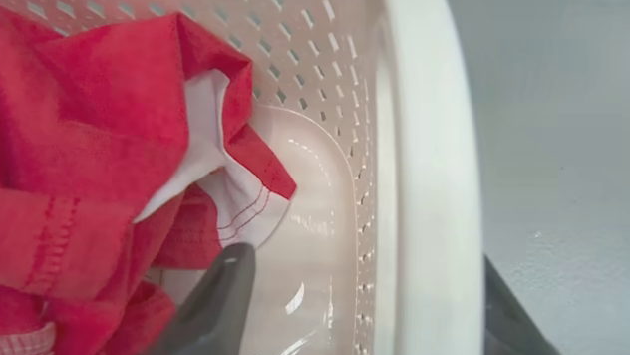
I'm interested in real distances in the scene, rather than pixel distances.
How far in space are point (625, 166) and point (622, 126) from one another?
0.064 feet

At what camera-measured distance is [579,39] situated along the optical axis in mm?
237

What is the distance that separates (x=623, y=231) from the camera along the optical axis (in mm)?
205

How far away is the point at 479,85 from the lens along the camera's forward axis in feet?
0.79

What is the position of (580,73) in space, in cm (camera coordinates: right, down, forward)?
(12.8, -5.1, 23.2)

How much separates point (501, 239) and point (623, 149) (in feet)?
0.23

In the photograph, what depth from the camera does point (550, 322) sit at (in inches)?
7.87

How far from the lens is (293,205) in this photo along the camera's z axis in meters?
0.20

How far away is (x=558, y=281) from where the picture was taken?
0.671 ft

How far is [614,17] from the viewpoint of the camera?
23.6 cm

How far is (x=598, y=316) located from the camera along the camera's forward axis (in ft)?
0.64

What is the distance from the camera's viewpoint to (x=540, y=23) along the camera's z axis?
9.57 inches

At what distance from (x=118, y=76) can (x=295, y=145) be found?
7.1 cm

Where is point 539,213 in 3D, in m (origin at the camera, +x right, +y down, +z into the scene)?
(0.103, 0.016, 0.216)

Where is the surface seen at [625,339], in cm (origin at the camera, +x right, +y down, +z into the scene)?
(13.4, 6.9, 19.1)
